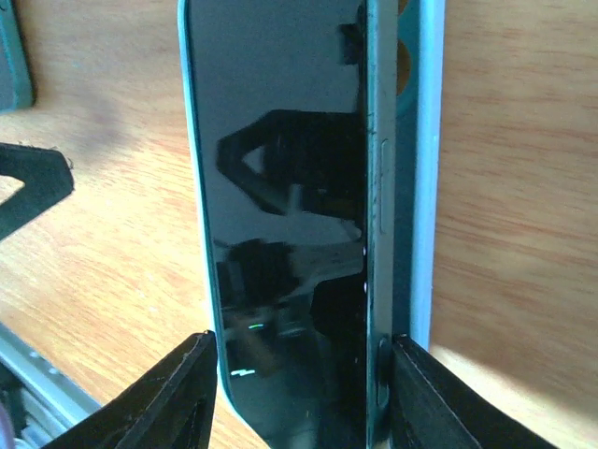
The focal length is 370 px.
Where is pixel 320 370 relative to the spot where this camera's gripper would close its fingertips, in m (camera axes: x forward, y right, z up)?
(0.006, 0.006, -0.008)

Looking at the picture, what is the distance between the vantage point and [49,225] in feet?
0.683

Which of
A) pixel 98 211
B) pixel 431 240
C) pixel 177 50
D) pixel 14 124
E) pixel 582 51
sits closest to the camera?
pixel 582 51

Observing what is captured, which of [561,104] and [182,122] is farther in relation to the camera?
[182,122]

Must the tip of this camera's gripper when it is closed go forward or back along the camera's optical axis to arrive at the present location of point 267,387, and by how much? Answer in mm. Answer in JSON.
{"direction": "forward", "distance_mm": 18}

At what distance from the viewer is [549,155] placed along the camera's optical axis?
0.256 ft

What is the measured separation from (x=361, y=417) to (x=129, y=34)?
0.151 metres

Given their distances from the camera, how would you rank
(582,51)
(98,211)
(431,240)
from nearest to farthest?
(582,51), (431,240), (98,211)

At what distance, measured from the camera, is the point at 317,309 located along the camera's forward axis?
99 mm

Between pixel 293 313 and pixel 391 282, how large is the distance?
29 millimetres

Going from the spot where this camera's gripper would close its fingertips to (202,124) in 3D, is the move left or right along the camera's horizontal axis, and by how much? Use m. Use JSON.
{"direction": "left", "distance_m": 0.028}

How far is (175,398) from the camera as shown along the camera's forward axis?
2.83 inches

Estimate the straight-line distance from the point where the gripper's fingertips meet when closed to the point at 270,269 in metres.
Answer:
0.024

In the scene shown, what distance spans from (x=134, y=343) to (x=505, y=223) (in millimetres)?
181

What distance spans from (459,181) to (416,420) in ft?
0.182

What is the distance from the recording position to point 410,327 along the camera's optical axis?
9.9 centimetres

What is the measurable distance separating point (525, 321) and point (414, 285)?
27 millimetres

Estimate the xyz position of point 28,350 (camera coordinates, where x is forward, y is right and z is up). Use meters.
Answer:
(0.281, -0.207, -0.099)

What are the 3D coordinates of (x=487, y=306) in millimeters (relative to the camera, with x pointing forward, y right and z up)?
(93, 48, -21)

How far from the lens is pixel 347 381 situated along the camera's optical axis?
98mm

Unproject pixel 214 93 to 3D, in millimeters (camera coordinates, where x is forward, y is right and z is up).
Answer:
(102, -23, 36)

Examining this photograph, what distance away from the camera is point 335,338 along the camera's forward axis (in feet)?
0.319

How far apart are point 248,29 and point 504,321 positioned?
0.097 m

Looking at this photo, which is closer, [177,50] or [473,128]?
[473,128]

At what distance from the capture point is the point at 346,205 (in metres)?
0.089

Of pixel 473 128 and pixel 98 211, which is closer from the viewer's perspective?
pixel 473 128

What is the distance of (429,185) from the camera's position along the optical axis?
0.293ft
